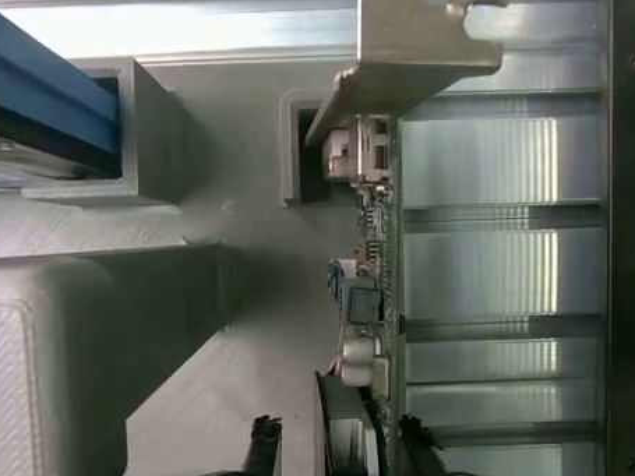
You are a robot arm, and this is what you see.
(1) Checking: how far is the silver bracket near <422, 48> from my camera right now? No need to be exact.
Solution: 7 cm
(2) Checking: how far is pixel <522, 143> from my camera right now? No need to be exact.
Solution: 20 cm
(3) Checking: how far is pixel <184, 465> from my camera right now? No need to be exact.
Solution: 19 cm
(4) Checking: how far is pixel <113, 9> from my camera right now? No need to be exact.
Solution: 20 cm
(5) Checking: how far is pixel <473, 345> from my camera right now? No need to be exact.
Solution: 20 cm
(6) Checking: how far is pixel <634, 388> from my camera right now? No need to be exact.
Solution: 18 cm
